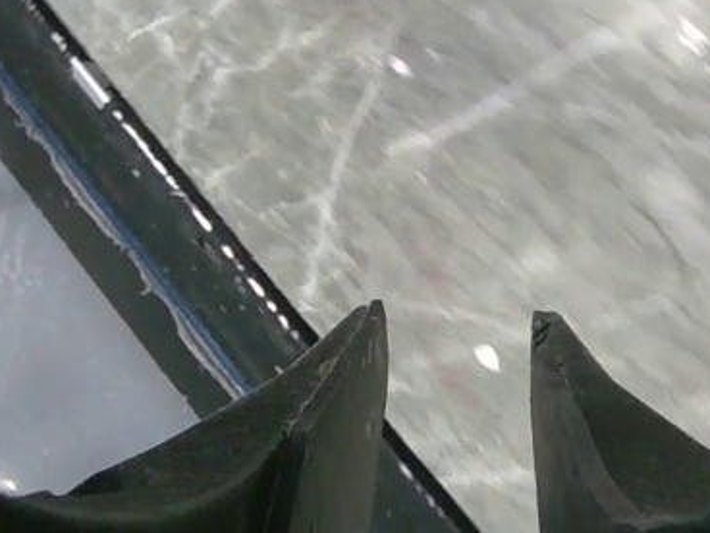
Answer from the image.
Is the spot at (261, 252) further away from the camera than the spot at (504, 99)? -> Yep
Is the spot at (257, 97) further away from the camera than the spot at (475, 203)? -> Yep
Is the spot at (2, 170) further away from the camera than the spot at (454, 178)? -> Yep
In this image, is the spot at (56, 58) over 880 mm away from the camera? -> Nope
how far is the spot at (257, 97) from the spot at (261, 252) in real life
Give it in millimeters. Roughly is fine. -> Approximately 72 mm
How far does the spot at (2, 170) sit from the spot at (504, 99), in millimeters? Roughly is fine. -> Approximately 369 mm
